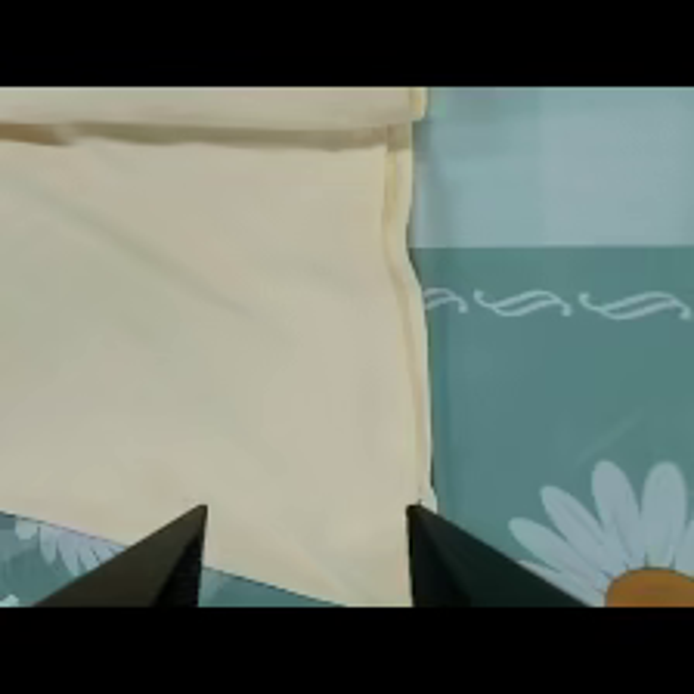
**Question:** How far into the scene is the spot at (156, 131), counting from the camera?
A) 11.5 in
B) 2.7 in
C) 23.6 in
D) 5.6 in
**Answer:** A

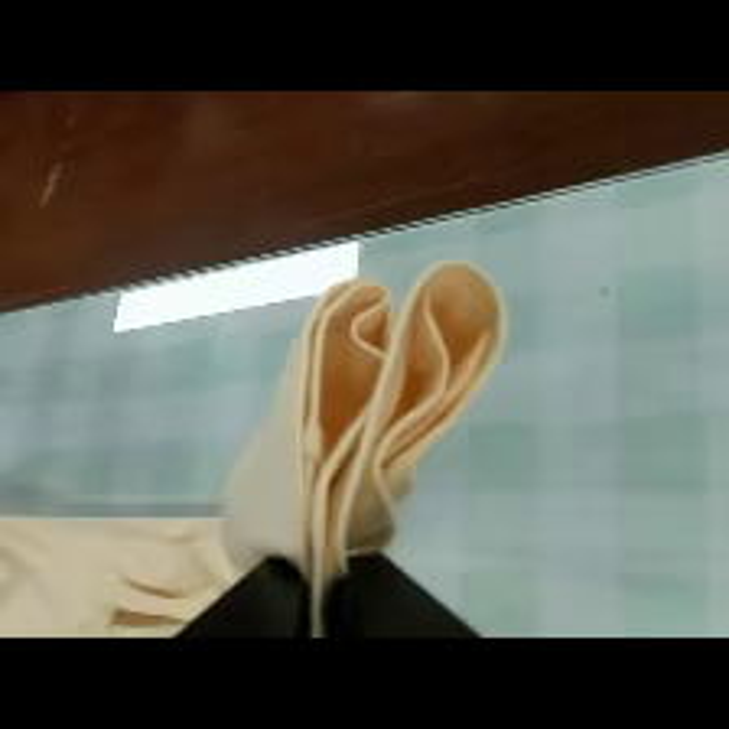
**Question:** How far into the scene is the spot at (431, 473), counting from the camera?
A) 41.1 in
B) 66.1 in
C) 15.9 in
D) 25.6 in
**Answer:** C

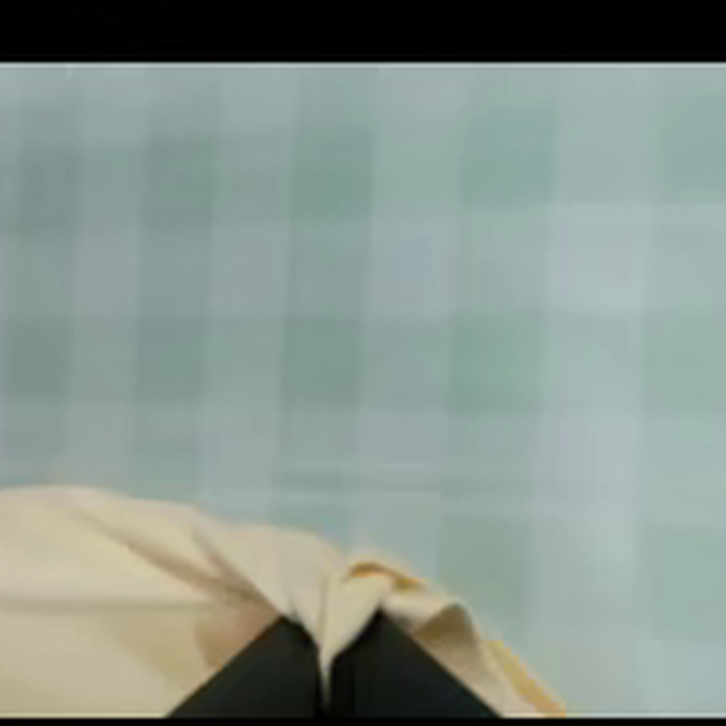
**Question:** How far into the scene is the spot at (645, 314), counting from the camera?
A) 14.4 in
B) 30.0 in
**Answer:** A

